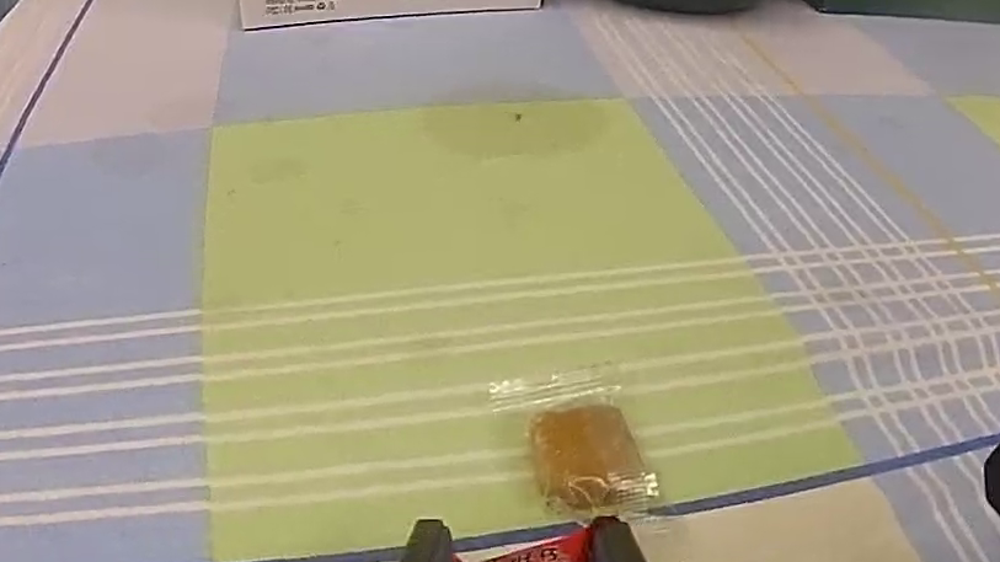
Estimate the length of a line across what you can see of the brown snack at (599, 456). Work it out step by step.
Actual size ~ 2.4 cm
Endpoints: (532, 468), (639, 449)
Size in pixels = sqrt((639 - 532)**2 + (468 - 449)**2) = 109 px
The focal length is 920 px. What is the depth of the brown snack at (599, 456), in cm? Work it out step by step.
Distance from the camera = focal length * actual size / size in pixels = 920 * 2.4 / 109 = 20.3 cm
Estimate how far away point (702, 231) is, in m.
0.268
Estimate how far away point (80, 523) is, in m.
0.176
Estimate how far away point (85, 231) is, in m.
0.249
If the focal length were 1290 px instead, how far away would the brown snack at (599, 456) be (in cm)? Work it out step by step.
Distance from the camera = focal length * actual size / size in pixels = 1290 * 2.4 / 109 = 28.4 cm
